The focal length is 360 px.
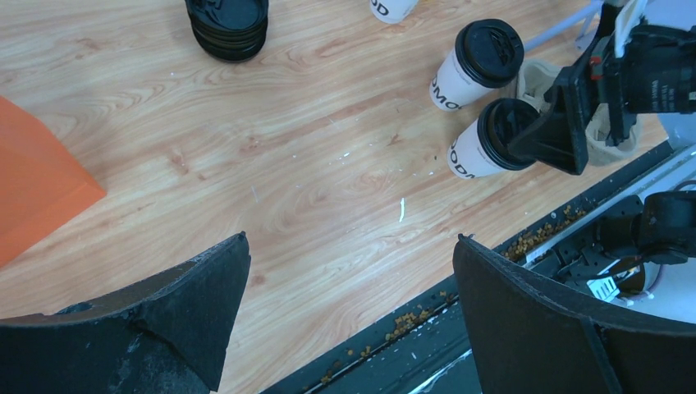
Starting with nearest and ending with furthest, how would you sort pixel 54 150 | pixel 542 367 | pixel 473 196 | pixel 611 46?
1. pixel 542 367
2. pixel 611 46
3. pixel 54 150
4. pixel 473 196

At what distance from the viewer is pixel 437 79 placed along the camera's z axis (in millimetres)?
498

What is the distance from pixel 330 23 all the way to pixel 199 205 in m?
0.319

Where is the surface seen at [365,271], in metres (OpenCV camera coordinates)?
(0.015, 0.092, 0.460)

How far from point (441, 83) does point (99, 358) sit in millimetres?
501

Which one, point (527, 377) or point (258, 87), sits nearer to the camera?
point (527, 377)

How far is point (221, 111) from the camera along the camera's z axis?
452 mm

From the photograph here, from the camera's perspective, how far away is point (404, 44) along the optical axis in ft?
1.776

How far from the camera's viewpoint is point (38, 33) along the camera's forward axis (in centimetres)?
41.5

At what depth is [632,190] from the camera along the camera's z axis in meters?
0.605

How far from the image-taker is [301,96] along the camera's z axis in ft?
1.584

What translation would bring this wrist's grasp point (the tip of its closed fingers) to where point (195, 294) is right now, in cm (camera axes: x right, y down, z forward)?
(-4.2, 0.8, -5.3)

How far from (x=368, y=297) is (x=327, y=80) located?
0.300 m

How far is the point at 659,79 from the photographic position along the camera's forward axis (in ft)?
0.878

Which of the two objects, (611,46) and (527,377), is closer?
(527,377)

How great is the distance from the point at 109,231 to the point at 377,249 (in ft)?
1.039

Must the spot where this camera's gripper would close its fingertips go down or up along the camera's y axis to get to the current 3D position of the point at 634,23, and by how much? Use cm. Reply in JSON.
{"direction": "up", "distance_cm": 15.8}

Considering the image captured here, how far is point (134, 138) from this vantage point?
419 millimetres

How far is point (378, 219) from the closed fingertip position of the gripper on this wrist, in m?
0.330

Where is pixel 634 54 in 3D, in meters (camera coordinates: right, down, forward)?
(0.222, -0.116, 0.279)

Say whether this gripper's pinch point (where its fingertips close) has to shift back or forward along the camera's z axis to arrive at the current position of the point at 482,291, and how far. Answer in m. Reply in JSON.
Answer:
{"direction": "back", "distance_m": 0.033}

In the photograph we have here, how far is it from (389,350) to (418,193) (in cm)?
21.3

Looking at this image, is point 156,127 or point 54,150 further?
point 156,127

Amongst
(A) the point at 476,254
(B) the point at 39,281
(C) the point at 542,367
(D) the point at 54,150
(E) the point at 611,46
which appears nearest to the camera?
(C) the point at 542,367

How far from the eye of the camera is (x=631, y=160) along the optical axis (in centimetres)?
62.1

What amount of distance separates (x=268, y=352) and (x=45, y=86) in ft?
1.320

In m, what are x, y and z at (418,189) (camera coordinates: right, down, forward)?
(0.091, -0.016, 0.501)
